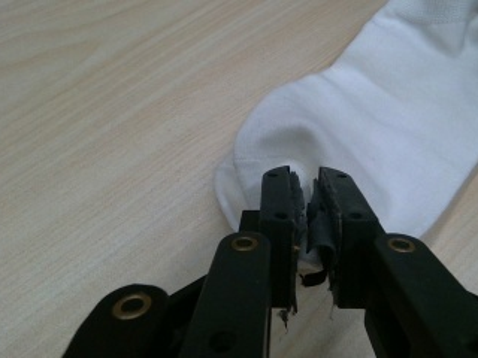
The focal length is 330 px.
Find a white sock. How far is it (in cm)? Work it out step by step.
Position in the image: (396, 118)
Opposite edges: (326, 70), (456, 191)
Apparent size = √((456 - 326)² + (191 - 70)²) = 178 px
Physical size ≈ 8.3 cm
Distance from the camera = focal length · physical size / apparent size = 330 · 8.3 / 178 = 15.4 cm
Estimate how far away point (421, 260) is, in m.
0.066
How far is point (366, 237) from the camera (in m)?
0.076
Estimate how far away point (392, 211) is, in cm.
11.9
